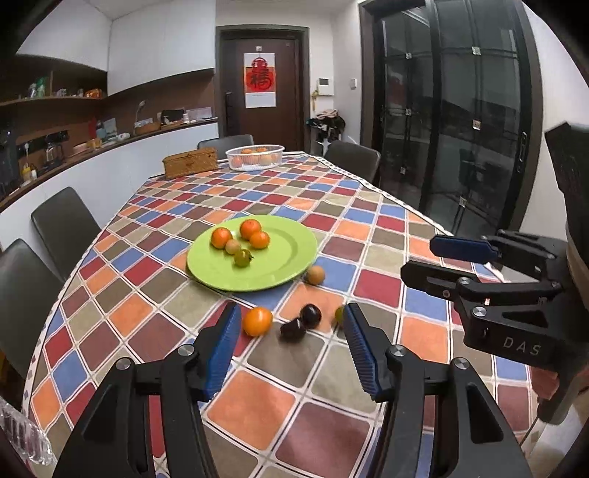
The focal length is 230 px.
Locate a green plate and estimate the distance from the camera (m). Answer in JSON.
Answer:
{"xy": [279, 264], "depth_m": 0.344}

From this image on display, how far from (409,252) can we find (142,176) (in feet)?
6.81

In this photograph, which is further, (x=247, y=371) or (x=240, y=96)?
(x=240, y=96)

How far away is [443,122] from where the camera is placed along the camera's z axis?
1.01m

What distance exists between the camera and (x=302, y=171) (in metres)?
0.82

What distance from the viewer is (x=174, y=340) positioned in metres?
0.23

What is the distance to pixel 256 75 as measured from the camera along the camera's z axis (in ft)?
5.95

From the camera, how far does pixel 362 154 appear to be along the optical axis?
761mm

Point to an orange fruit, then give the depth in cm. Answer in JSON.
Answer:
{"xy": [257, 321], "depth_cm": 23.3}

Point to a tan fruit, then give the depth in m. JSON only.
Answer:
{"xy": [314, 274], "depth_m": 0.303}

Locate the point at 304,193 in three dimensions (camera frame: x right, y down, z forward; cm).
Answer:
(3.5, -15.9, 62.0)

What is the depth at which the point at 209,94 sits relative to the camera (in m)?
1.65

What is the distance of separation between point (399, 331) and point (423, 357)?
46mm

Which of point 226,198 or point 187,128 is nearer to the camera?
point 226,198

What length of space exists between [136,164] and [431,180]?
91.85 inches

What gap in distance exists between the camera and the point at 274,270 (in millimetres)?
332

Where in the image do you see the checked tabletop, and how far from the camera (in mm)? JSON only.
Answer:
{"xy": [257, 400], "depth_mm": 177}

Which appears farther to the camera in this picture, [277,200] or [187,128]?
[187,128]

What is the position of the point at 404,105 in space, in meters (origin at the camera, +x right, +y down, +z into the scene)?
(0.865, -1.112, 1.325)

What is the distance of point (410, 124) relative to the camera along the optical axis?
1.34m

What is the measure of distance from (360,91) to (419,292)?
2.00 metres

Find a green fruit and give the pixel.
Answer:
(339, 314)
